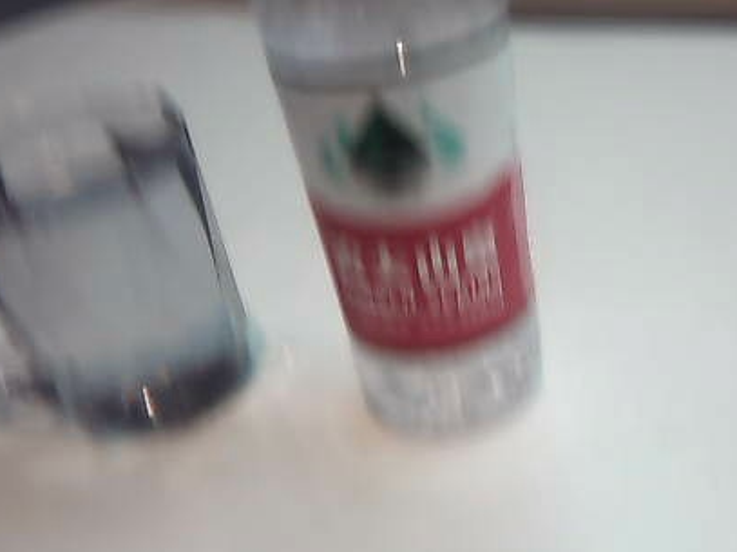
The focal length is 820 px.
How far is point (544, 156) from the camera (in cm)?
44.2
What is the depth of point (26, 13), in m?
0.921
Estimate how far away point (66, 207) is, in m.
0.227
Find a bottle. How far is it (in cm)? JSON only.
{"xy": [386, 31], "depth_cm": 18.8}
